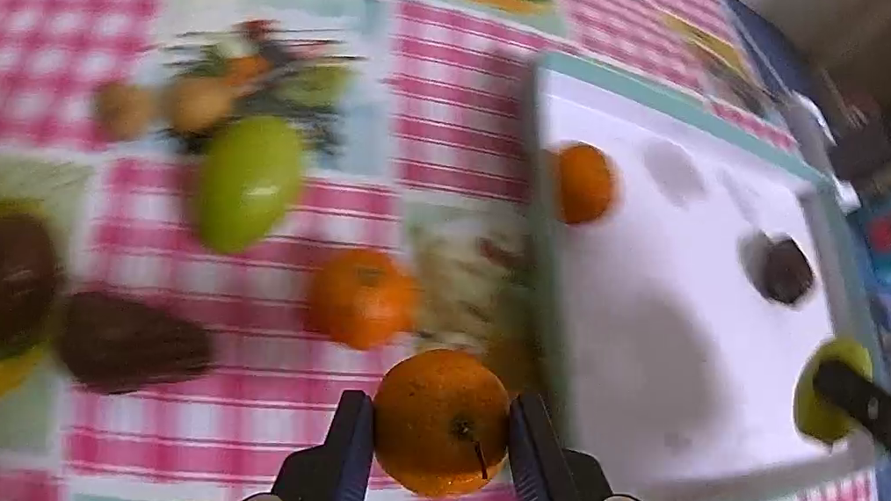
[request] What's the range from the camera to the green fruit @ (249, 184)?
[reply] Somewhere near 17.4 centimeters.
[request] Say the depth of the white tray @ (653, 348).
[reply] It's about 24.8 centimeters away.
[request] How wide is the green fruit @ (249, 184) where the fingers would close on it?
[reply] The green fruit @ (249, 184): about 5.4 centimeters.
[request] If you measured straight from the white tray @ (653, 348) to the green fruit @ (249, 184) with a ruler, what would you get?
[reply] roughly 19.8 centimeters
